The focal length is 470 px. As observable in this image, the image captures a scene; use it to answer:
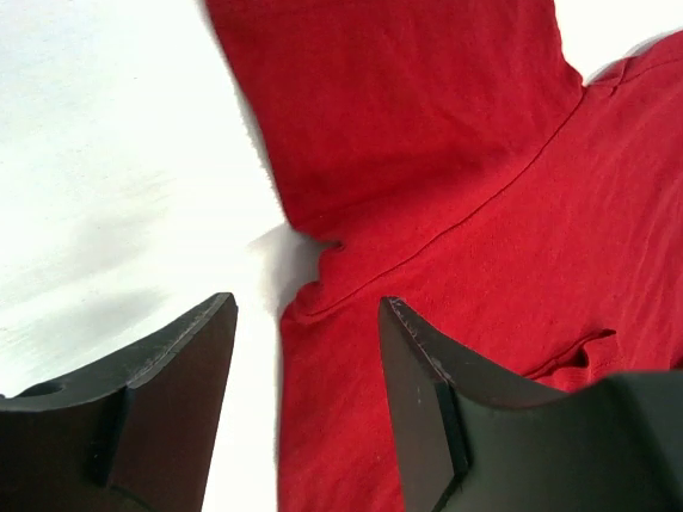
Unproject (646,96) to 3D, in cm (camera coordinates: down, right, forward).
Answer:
(-10.8, 20.6, 31.8)

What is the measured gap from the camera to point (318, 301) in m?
0.193

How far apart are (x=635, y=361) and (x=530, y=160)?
20.2cm

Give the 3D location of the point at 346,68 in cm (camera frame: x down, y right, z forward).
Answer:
(-7.7, 0.2, 19.1)

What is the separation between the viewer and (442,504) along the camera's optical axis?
0.257 ft

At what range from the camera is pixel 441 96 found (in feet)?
0.722

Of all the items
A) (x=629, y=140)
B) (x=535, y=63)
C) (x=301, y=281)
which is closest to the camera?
(x=301, y=281)

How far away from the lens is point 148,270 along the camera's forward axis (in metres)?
0.159

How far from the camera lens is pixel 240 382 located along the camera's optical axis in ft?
0.598

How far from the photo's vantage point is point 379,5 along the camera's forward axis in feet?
0.644

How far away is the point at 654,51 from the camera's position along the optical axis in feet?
1.032

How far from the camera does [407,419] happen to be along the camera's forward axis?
0.107 meters

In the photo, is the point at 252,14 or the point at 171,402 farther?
the point at 252,14

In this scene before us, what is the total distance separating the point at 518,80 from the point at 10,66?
0.227m

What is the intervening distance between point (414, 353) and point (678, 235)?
0.377 meters

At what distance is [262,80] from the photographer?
0.565 feet

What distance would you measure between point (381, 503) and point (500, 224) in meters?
0.155

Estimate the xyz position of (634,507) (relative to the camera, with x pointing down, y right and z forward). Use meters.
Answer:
(0.019, 0.022, 0.036)

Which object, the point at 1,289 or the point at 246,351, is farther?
the point at 246,351

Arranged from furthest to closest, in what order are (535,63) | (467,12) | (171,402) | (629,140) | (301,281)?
(629,140), (535,63), (467,12), (301,281), (171,402)

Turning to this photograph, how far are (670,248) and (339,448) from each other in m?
0.316

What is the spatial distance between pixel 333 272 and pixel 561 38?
7.74 inches

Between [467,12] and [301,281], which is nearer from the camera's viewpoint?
[301,281]
